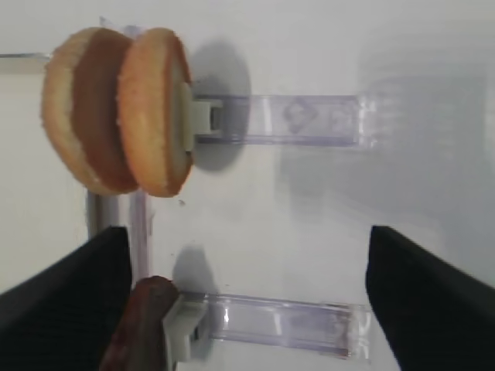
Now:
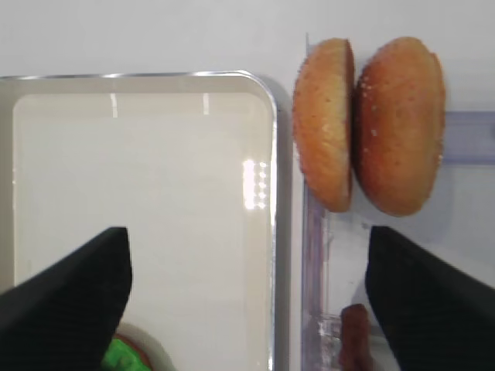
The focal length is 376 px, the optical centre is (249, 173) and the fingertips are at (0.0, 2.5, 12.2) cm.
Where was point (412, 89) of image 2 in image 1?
[135, 82]
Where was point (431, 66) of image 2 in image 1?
[158, 60]
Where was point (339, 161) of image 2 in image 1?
[72, 150]
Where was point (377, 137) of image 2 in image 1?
[119, 126]
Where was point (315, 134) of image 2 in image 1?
[50, 123]
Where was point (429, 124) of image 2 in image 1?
[152, 115]
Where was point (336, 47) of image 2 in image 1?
[80, 38]
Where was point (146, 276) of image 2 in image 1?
out of view
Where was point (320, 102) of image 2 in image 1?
[50, 93]
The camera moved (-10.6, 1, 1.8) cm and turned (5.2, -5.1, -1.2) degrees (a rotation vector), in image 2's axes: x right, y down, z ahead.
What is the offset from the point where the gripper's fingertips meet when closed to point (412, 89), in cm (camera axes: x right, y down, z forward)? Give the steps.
Match in image 1: (135, 82)
Lens distortion: small
With the camera's turn undone = (135, 82) rotated by (-5.2, 5.1, 1.2) degrees = (174, 117)
Shift in x = 174 - 412 = -238 px
Pixels from centre = 174 - 249 = -75 px
Depth = (focal length * move right - pixels from centre * move ahead) / shift = (376 * (-10.6) - (-75) * 1.8) / (-238) = (-3985.6 - (-135)) / (-238) = -3850.6 / (-238) = 16.2 cm
Right of the camera = (x - centre x) * depth / focal length = (412 - 249) * 16.2 / 376 = 7.0 cm
Down from the camera = (y - centre y) * depth / focal length = (89 - 173) * 16.2 / 376 = -3.6 cm
From the fingertips = (right, down, depth) - fingertips = (7.0, -3.6, 16.2) - (0.0, 2.5, 12.2) = (7.0, -6.1, 4.0) cm
Would the fingertips close on that exact spot? no
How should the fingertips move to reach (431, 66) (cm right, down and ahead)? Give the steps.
Match in image 1: (158, 60)
Lens distortion: small
With the camera's turn undone = (158, 60) rotated by (-5.2, 5.1, 1.2) degrees = (196, 96)
Shift in x = 196 - 431 = -235 px
Pixels from centre = 196 - 249 = -53 px
Depth = (focal length * move right - pixels from centre * move ahead) / shift = (376 * (-10.6) - (-53) * 1.8) / (-235) = (-3985.6 - (-95.4)) / (-235) = -3890.2 / (-235) = 16.6 cm
Right of the camera = (x - centre x) * depth / focal length = (431 - 249) * 16.6 / 376 = 8.0 cm
Down from the camera = (y - centre y) * depth / focal length = (66 - 173) * 16.6 / 376 = -4.7 cm
From the fingertips = (right, down, depth) - fingertips = (8.0, -4.7, 16.6) - (0.0, 2.5, 12.2) = (8.0, -7.2, 4.4) cm
Would the fingertips close on that exact spot? no
